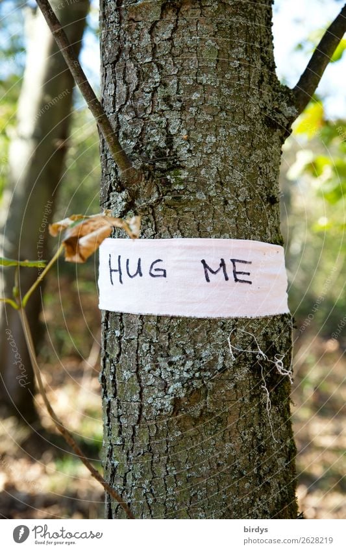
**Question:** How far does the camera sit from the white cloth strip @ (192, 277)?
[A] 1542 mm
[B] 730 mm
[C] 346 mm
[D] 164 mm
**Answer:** [B]

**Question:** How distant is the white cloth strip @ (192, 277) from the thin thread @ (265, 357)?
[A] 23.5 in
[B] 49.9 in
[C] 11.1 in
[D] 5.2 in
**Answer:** [D]

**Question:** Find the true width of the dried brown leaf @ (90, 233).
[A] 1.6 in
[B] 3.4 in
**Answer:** [A]

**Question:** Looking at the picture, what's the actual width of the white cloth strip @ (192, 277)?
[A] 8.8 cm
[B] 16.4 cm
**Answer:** [A]

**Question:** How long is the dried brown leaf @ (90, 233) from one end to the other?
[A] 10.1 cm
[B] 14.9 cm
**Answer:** [A]

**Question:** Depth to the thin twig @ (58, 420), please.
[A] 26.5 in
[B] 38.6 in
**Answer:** [A]

